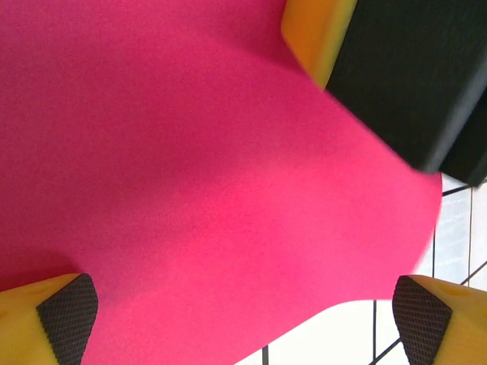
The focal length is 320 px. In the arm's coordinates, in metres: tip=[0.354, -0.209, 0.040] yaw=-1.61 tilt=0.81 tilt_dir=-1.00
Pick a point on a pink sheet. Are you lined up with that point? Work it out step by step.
Pink sheet: at (165, 160)
Spot straight below the gripper: (186, 263)
Error right in the image ≈ -0.008 m
Error up in the image ≈ 0.038 m
Image right, in the arm's axes = (cos(yaw), sin(yaw)) = (cos(-1.61), sin(-1.61)) = (-0.039, -0.999)
Image up, in the arm's axes = (-sin(yaw), cos(yaw)) = (0.999, -0.039)
Move = error right × image right + error up × image up = -0.008 × (-0.039, -0.999) + 0.038 × (0.999, -0.039) = (0.038, 0.007) m
Goal = tip + move = (0.354, -0.209) + (0.038, 0.007) = (0.392, -0.202) m
Distance to move = √(0.038² + 0.007²) = 0.039 m
Lined up (within 0.02 m)? 0.039 ≥ 0.02, so no
